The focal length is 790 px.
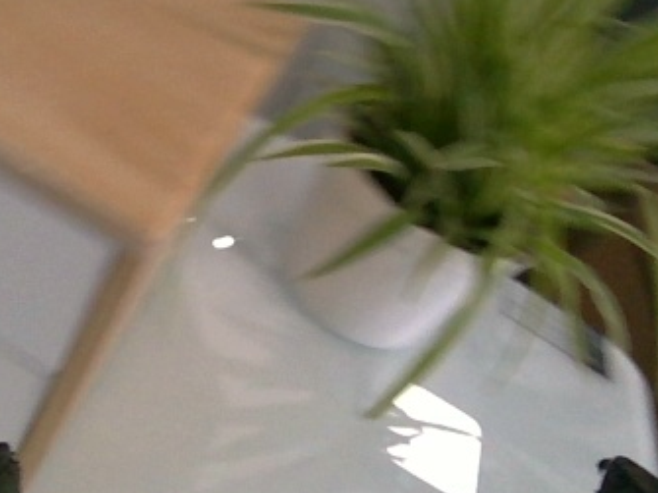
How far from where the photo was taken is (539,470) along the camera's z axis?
2.114 feet

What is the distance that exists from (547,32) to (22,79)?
328 mm

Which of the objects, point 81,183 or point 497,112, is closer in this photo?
point 81,183

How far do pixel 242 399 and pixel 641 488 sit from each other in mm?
456

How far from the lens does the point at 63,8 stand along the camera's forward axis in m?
0.348

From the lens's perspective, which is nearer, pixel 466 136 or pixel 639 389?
pixel 466 136

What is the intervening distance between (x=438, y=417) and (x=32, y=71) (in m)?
0.437

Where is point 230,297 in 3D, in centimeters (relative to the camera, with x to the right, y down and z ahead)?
(-7.7, 4.0, 60.4)

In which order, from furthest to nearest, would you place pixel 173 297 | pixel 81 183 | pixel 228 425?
pixel 173 297 > pixel 228 425 > pixel 81 183

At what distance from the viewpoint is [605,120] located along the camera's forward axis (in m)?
0.524

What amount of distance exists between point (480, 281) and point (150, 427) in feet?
0.764

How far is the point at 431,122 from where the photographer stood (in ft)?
1.750

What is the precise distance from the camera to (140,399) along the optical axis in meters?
0.486

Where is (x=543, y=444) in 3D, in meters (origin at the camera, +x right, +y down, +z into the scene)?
(0.180, 0.169, 0.672)

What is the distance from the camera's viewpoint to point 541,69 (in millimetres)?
502

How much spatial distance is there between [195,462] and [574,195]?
1.036 feet

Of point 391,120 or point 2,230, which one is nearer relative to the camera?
point 2,230

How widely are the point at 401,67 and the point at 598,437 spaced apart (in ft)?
1.312

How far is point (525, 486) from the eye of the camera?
62.1 centimetres

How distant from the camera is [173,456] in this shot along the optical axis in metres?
0.468

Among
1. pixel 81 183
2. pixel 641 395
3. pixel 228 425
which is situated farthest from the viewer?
pixel 641 395

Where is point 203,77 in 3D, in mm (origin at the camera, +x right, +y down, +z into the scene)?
(-59, -78, 366)

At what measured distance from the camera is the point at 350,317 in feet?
1.989
